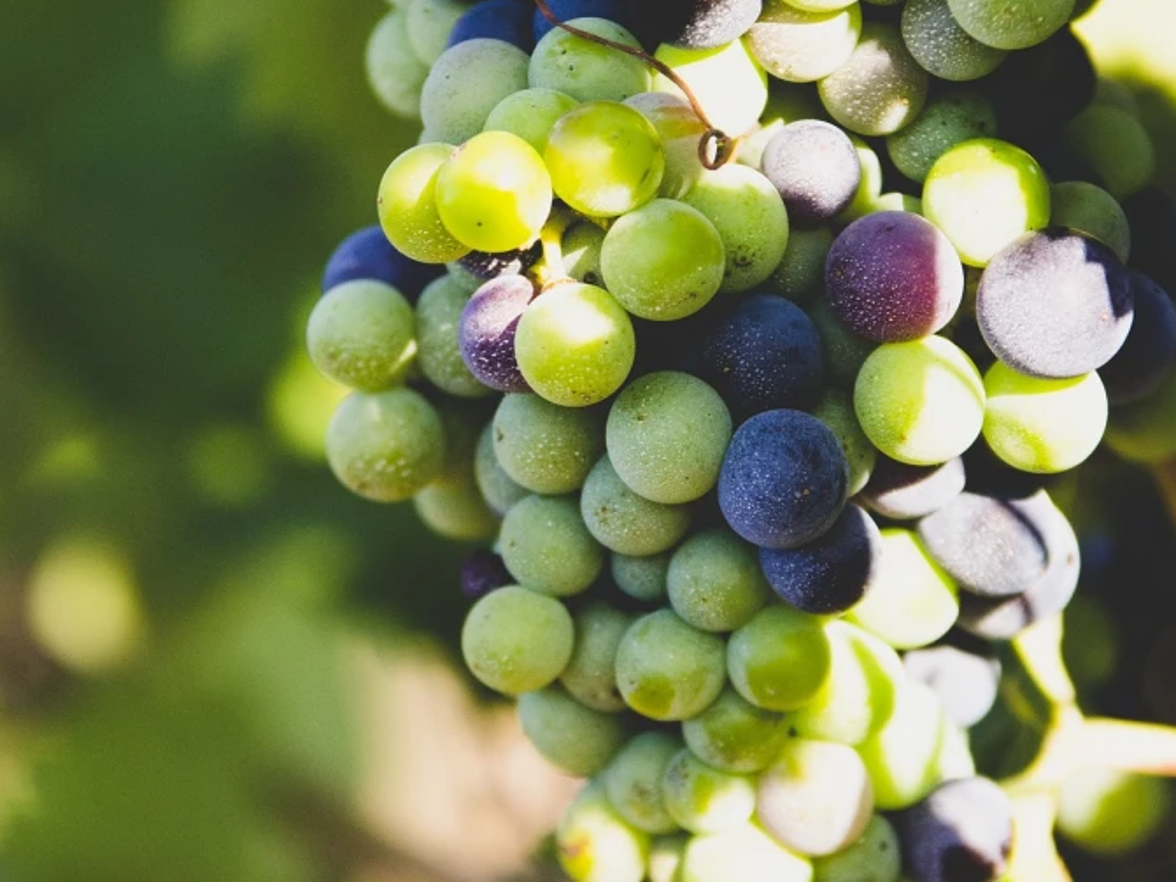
For a two-finger grasp, how wide is the dark blue grape at pixel (782,479)? Answer in centimetres. Format: JSON
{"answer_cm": 1.2}

For the unripe green grape at pixel (920,400), is its width over 3 cm? Format: JSON
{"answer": false}

Any idea how wide the green grape at pixel (668,437) is? Answer in centimetres. Format: JSON
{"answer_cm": 1.2}

What would you say the width of the purple grape at pixel (894,277) is? Answer in centimetres. Format: JSON
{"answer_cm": 1.3}

